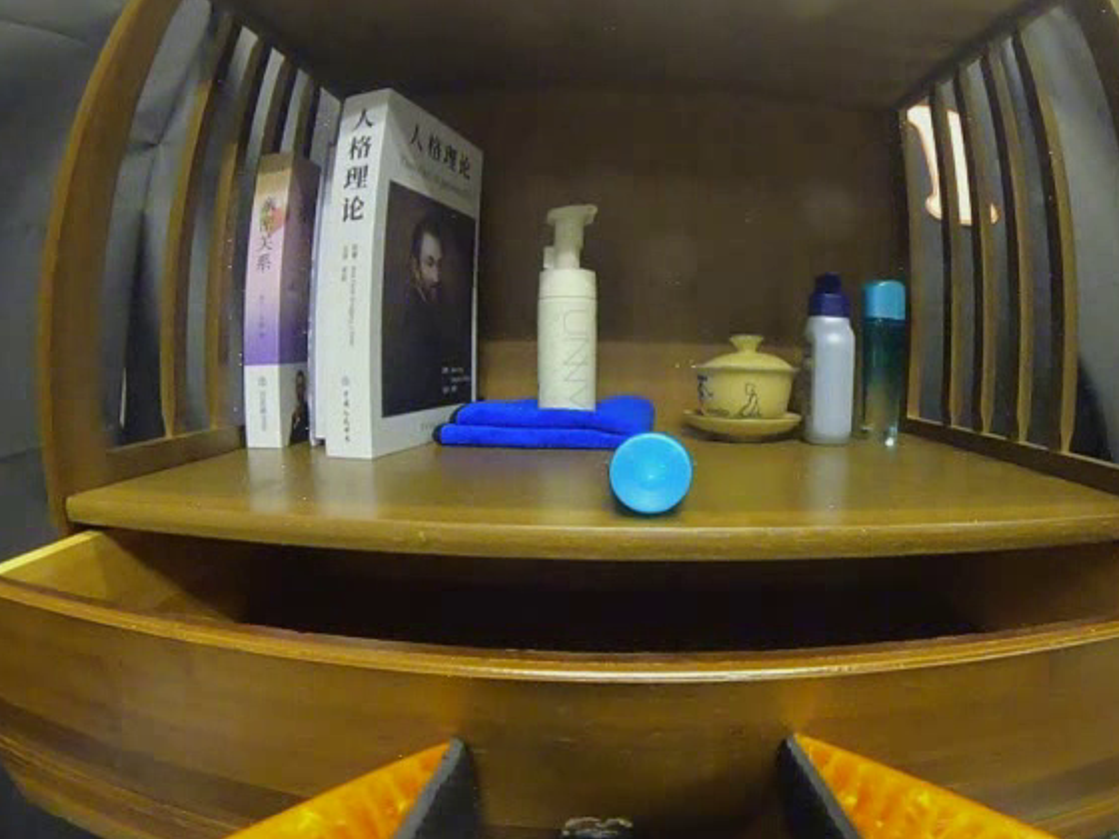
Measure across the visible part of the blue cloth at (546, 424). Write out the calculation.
Actual span ~ 14.2 cm
Edges: (440, 428), (651, 421)
Span in pixels = sqrt((651 - 440)**2 + (428 - 421)**2) = 211 px
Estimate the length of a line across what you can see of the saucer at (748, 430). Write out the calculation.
Actual span ~ 8.1 cm
Edges: (686, 424), (798, 427)
Span in pixels = sqrt((798 - 686)**2 + (427 - 424)**2) = 112 px
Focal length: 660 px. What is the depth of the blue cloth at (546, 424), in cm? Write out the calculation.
Distance from the camera = focal length * actual span / span in pixels = 660 * 14.2 / 211 = 44.4 cm
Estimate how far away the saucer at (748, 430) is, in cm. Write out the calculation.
Distance from the camera = focal length * actual span / span in pixels = 660 * 8.1 / 112 = 47.7 cm
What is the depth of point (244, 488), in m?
0.284
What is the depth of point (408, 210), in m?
0.377
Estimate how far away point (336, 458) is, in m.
0.366
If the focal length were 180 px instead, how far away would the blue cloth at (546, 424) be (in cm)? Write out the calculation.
Distance from the camera = focal length * actual span / span in pixels = 180 * 14.2 / 211 = 12.1 cm
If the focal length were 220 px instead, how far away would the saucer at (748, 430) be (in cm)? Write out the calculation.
Distance from the camera = focal length * actual span / span in pixels = 220 * 8.1 / 112 = 15.9 cm
